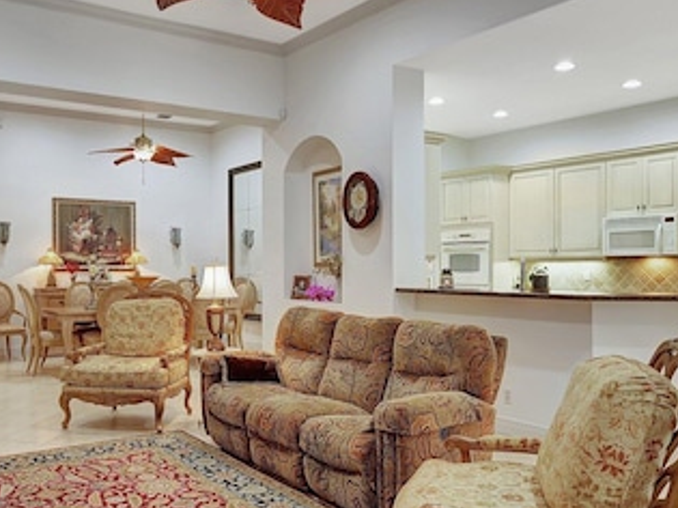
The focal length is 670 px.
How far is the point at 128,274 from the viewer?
9.50 meters

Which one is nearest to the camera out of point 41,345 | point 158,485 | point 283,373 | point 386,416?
point 386,416

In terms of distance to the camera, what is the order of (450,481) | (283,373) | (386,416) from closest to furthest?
(450,481) → (386,416) → (283,373)

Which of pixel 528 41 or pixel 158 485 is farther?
pixel 528 41

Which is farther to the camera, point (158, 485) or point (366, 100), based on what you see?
point (366, 100)

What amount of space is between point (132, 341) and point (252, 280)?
14.5 ft

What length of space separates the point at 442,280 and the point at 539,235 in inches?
78.6

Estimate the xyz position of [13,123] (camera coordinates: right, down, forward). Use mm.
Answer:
(-4348, -1734, 8758)

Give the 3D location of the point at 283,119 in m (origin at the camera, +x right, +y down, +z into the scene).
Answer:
(-0.57, -1.32, 6.75)

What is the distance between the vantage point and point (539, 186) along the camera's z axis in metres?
8.18

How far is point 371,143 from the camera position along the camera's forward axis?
576 cm

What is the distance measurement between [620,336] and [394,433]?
85.6 inches

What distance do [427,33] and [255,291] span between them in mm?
5018

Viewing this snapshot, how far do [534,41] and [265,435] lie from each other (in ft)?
11.1

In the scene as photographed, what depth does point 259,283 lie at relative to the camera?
955 centimetres

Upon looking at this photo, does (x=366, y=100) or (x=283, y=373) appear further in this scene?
(x=366, y=100)

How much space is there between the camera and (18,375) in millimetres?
7220

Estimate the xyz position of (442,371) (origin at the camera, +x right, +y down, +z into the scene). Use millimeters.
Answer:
(514, 600, 3445)

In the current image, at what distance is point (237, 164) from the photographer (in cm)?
983

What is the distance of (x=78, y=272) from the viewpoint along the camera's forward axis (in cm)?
912

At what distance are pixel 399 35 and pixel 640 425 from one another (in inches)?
169

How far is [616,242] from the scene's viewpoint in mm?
7384

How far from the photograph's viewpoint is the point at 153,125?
9.85 meters
